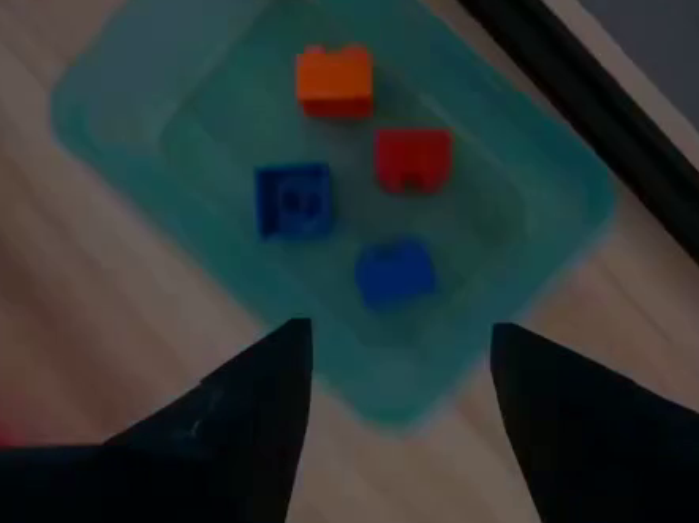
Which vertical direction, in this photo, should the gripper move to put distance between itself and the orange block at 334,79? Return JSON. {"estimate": "down"}
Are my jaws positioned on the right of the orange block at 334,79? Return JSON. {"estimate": true}
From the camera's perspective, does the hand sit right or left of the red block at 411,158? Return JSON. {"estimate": "left"}
